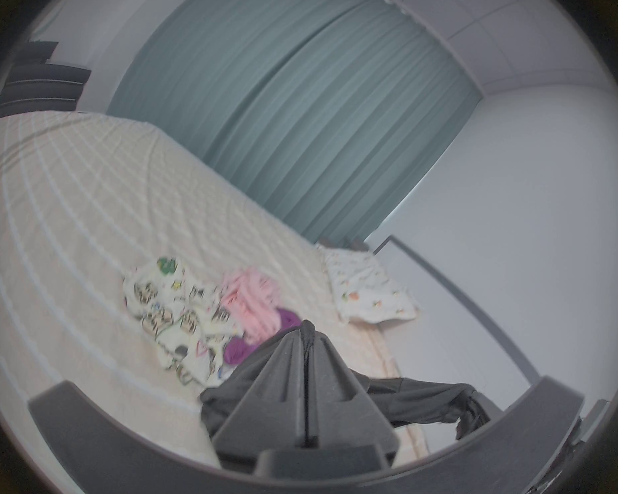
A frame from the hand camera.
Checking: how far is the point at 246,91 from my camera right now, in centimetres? 105.6
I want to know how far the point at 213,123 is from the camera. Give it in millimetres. 1145
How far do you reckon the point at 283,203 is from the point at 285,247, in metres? 0.709
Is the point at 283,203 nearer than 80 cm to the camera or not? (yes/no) No
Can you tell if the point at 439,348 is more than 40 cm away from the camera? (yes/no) Yes
